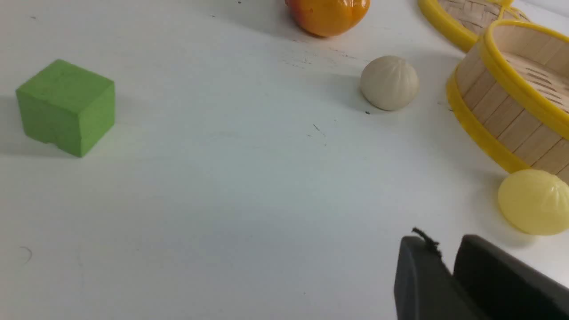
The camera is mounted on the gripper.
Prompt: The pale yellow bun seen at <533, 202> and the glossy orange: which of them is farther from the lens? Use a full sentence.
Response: In this photo, of the pale yellow bun seen at <533, 202> and the glossy orange, the more distant one is the glossy orange.

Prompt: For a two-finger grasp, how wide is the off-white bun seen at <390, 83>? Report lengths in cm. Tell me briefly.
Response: The off-white bun seen at <390, 83> is roughly 4.7 centimeters across.

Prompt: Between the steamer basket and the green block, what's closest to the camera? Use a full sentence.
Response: Checking the steamer basket against the green block, the one with less depth is the green block.

